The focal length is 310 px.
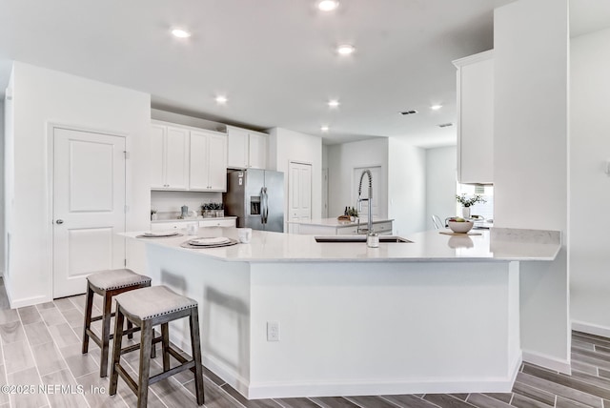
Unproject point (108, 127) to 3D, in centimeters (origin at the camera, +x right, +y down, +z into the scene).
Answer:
(-243, -95, 385)

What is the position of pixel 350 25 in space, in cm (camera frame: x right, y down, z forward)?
(37, -146, 254)

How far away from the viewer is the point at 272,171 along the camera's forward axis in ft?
19.3

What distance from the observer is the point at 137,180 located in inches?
162

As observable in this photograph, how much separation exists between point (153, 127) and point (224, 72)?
1.66 meters

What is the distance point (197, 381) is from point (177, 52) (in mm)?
2848

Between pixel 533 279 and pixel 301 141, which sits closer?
pixel 533 279

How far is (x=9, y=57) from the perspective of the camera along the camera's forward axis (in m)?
3.16

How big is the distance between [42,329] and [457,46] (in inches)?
177

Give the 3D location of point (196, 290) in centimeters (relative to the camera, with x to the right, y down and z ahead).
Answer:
(-78, 62, 224)

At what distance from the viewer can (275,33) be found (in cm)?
267

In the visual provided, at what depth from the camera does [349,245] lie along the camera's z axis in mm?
2080

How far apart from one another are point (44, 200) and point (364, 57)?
3.74 meters

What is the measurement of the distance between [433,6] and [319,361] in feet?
8.43

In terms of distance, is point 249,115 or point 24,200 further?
point 249,115

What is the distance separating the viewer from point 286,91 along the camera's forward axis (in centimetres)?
413

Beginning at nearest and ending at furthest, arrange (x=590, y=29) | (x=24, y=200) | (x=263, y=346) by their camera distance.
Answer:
(x=263, y=346) < (x=590, y=29) < (x=24, y=200)

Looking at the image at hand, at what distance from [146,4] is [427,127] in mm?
5263

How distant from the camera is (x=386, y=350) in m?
1.82

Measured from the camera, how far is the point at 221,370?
77.7 inches

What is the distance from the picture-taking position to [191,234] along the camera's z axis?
2.59m

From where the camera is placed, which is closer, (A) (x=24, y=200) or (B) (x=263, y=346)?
(B) (x=263, y=346)

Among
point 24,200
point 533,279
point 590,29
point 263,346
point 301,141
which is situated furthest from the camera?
point 301,141
